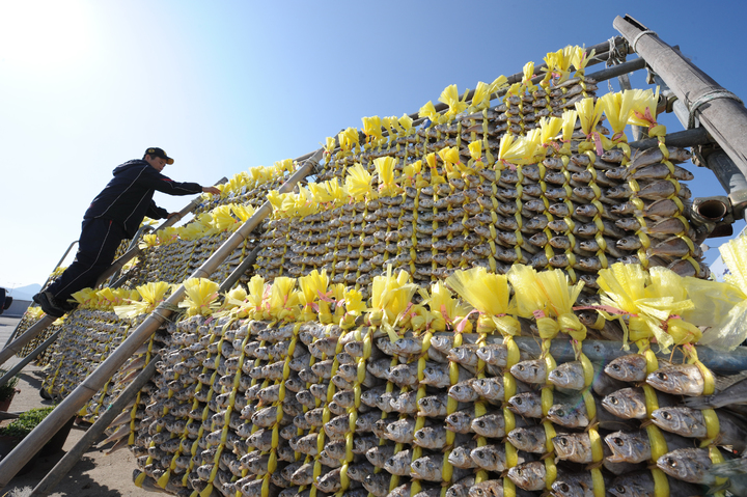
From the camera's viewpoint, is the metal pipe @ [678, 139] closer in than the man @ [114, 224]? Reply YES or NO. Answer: YES
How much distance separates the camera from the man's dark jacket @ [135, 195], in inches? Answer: about 126.0 in
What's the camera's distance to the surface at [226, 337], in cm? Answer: about 149.5 cm
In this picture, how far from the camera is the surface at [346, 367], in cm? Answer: about 121.2 cm
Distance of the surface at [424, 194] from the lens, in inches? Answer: about 73.5 in
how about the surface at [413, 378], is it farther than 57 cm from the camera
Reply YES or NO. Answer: YES
